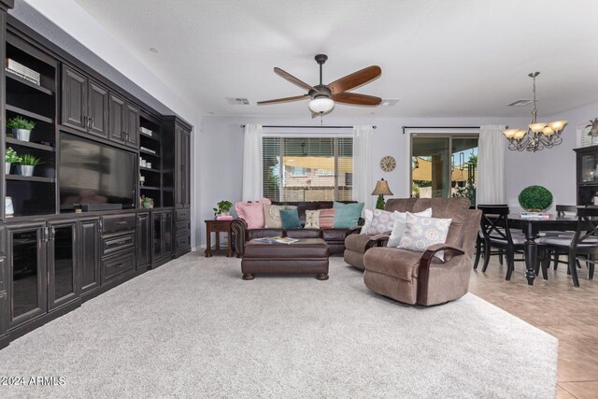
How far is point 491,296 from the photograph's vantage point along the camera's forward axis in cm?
314

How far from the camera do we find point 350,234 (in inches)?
192

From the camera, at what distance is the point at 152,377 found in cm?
167

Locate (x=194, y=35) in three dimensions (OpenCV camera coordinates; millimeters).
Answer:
(-1108, -1740, 3367)

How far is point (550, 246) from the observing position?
3.76 m

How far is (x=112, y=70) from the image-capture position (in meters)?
3.70

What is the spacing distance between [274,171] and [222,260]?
7.77 ft

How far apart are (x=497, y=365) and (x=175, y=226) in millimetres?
4607

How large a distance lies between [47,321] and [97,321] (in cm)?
39

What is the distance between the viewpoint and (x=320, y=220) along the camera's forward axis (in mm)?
5785

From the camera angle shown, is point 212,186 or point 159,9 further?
point 212,186

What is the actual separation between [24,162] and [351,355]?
9.40ft

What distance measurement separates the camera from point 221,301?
9.80 feet

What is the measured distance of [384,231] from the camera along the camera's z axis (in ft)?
13.9

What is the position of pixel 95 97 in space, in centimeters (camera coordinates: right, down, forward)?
(-210, -105, 328)

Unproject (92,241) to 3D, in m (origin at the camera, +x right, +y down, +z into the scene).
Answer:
(-2.04, 0.42, 3.13)

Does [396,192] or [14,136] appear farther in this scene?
[396,192]

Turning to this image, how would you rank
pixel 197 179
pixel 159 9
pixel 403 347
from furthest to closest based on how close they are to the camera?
pixel 197 179, pixel 159 9, pixel 403 347

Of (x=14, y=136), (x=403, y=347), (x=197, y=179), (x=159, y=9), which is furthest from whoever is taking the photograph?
(x=197, y=179)

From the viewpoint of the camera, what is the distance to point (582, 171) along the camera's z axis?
5.64 metres

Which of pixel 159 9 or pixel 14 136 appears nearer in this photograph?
pixel 14 136

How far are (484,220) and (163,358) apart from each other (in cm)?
403

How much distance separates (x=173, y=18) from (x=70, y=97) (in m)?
1.20
